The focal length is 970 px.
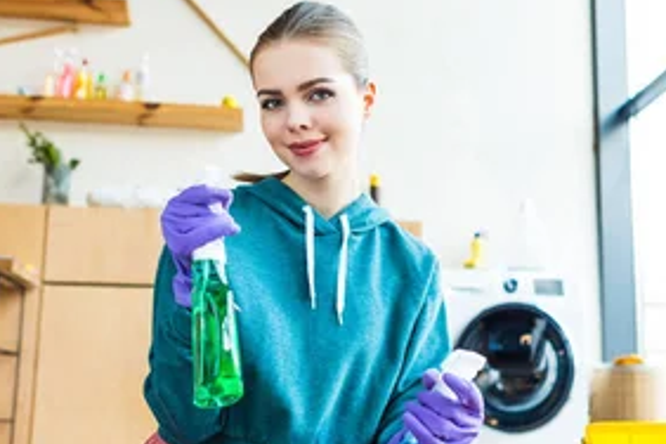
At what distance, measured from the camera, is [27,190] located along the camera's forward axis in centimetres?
388

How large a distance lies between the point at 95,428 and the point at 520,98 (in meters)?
2.20

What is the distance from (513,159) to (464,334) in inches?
39.8

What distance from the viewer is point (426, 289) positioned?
1.39m

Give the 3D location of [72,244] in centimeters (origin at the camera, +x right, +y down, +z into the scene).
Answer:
(-90, 8, 343)

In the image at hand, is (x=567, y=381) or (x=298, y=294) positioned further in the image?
(x=567, y=381)

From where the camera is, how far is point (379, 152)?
4047 millimetres

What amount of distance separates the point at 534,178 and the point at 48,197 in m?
1.96

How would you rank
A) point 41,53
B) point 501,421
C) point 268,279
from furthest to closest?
point 41,53, point 501,421, point 268,279

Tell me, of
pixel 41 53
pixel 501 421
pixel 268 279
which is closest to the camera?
pixel 268 279

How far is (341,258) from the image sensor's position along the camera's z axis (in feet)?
4.50

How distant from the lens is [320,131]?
1351 millimetres

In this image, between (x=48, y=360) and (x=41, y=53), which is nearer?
(x=48, y=360)

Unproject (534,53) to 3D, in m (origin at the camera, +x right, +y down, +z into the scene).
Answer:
(0.88, -0.74, 4.20)

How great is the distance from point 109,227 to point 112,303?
10.4 inches

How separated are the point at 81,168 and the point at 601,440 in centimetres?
295

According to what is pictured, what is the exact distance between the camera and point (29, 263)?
11.2 ft

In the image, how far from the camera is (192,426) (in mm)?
1241

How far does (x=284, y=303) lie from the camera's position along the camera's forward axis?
133 cm

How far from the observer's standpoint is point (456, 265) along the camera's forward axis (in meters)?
3.93

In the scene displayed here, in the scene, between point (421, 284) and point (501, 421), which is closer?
point (421, 284)

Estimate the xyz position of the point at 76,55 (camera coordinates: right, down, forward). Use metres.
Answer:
(-1.03, -0.67, 4.02)

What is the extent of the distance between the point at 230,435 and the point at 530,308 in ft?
7.57
